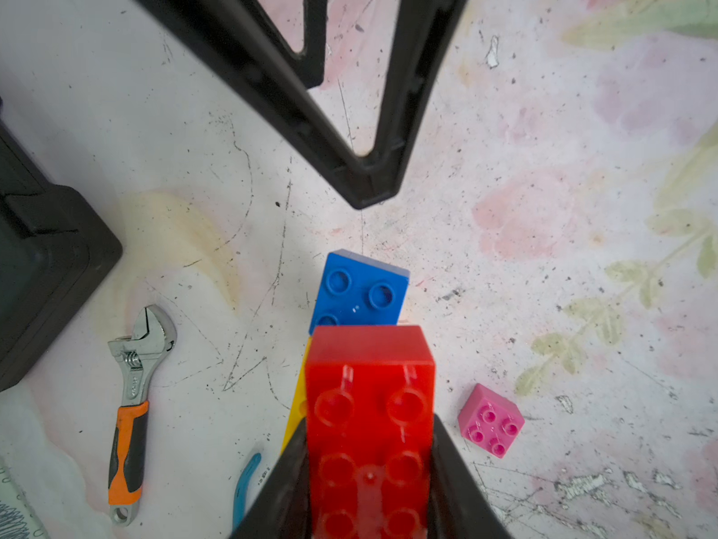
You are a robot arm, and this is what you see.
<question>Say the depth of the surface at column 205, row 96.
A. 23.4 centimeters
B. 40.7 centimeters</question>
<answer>A</answer>
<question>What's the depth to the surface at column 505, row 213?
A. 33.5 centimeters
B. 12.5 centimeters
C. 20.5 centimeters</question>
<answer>C</answer>
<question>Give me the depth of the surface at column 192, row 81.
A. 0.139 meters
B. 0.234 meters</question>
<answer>B</answer>
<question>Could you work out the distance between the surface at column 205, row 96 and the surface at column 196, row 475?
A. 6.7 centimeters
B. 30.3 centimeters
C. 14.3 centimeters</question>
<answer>B</answer>
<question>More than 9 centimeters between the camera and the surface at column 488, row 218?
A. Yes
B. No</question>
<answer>A</answer>
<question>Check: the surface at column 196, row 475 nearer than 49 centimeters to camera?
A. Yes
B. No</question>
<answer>A</answer>
